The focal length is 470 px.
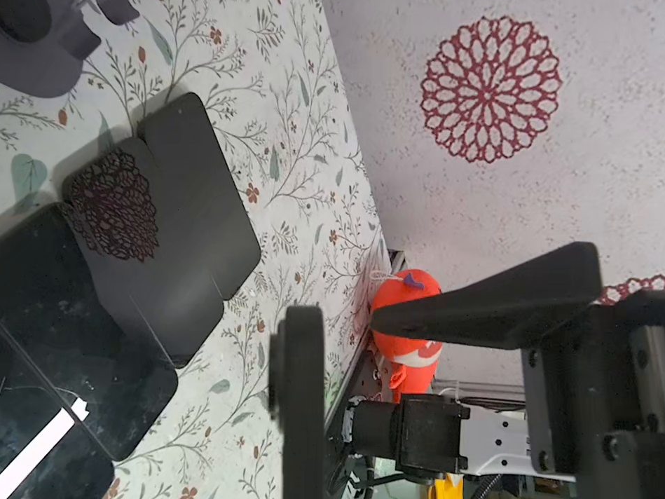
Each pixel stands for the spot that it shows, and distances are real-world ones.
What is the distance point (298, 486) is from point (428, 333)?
129 millimetres

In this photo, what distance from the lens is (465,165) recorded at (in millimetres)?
700

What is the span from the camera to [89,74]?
0.991ft

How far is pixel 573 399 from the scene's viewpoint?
7.37 inches

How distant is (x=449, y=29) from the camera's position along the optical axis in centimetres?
62.4

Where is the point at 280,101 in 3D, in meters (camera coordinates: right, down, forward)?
(-0.056, -0.140, 0.499)

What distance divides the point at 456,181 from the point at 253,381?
44.0cm

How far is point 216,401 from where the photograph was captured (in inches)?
14.80

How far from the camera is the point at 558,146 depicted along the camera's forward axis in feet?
2.129

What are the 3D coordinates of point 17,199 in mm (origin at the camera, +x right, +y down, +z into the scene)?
(-174, -25, 253)

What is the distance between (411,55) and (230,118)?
0.327 metres

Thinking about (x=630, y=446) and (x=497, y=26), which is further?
(x=497, y=26)

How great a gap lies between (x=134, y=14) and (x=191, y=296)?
17.5 cm

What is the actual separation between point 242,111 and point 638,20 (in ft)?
1.475

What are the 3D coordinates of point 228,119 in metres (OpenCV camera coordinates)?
(-0.093, -0.104, 0.419)

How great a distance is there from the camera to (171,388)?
1.065ft

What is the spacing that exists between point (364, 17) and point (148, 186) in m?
0.436

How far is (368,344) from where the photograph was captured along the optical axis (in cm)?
65.2

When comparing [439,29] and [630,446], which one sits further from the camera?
[439,29]

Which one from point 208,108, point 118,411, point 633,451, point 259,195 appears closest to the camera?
point 633,451

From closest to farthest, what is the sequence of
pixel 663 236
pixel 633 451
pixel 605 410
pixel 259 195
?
pixel 633 451, pixel 605 410, pixel 259 195, pixel 663 236

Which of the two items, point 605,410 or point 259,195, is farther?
point 259,195

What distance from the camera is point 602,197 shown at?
2.172 feet
